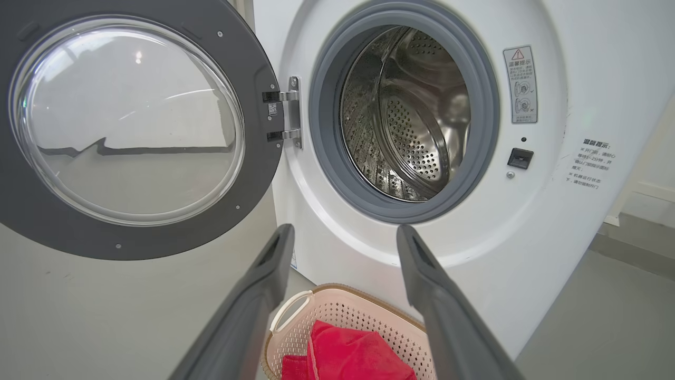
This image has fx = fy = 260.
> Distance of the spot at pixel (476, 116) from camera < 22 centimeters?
no
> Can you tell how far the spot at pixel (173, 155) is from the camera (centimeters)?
Roughly 41.7 centimeters.
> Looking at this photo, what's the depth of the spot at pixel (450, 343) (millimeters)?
Depth: 63 millimeters.
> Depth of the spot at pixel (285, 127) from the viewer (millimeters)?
Maybe 525 millimeters.
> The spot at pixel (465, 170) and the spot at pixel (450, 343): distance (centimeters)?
Roughly 33.1 centimeters in a straight line.
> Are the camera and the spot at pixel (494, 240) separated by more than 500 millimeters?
no
